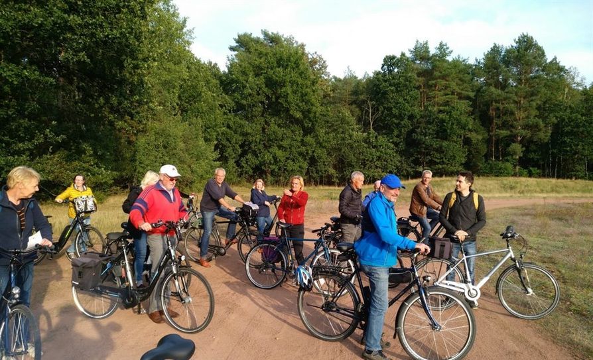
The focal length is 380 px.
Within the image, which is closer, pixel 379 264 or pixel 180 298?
pixel 379 264

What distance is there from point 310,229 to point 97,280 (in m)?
7.37

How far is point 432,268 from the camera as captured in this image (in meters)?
5.34

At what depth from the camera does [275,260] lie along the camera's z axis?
19.9 feet

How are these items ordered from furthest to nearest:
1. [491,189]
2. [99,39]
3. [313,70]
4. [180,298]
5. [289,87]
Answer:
[313,70] > [289,87] > [491,189] > [99,39] > [180,298]

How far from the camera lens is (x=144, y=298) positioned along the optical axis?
468cm

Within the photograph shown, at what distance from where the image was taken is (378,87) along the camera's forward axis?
51.9 meters

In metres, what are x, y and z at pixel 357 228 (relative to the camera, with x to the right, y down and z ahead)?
(1.04, 0.82, 6.43)

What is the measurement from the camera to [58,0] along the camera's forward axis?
1052cm

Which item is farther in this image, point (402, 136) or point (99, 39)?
point (402, 136)

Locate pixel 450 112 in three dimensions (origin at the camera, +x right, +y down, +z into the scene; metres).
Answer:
(19.77, -8.67, 48.56)

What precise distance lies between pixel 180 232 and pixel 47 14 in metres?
9.30

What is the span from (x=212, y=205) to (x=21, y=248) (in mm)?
3887

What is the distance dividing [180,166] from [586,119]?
4831 centimetres

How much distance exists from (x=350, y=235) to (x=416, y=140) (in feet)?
154

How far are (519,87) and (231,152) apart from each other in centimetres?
3664

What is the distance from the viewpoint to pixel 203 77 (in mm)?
34312

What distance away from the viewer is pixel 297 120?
136 feet

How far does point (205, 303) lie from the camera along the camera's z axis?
4.40 meters

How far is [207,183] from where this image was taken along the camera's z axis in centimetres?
741

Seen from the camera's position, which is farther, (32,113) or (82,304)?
(32,113)

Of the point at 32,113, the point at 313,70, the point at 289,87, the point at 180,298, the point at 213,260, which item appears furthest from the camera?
the point at 313,70

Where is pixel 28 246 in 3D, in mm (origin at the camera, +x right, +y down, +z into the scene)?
(-2610, 645, 3686)
